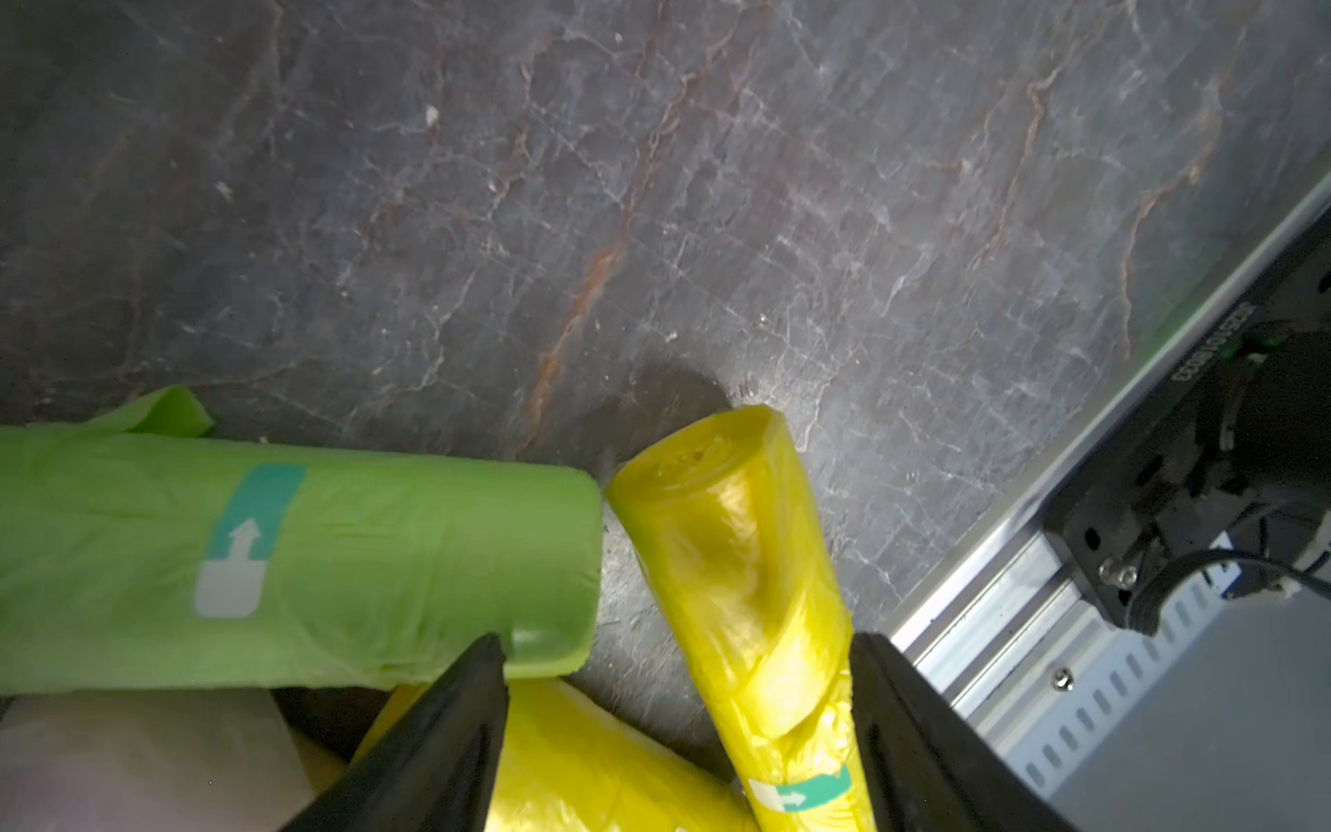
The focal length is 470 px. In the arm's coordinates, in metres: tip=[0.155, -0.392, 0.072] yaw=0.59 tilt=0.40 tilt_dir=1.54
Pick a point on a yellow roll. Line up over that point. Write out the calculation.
Yellow roll: pixel (735, 548)
Spot straight below the gripper: (628, 541)
Offset right in the image: about 0.018 m
Offset up in the image: about 0.017 m
Image right, in the arm's axes = (cos(yaw), sin(yaw)) = (cos(0.59), sin(0.59)) = (0.831, 0.556)
Image up, in the arm's axes = (-sin(yaw), cos(yaw)) = (-0.556, 0.831)
Move = offset right * image right + offset up * image up = 0.018 * (0.831, 0.556) + 0.017 * (-0.556, 0.831) = (0.006, 0.024) m
Target = tip + move = (0.155, -0.392) + (0.006, 0.024) = (0.161, -0.368) m
Length of the move = sqrt(0.006^2 + 0.024^2) = 0.025 m
Lined up before the move (within 0.02 m)? 0.025 >= 0.02, so no
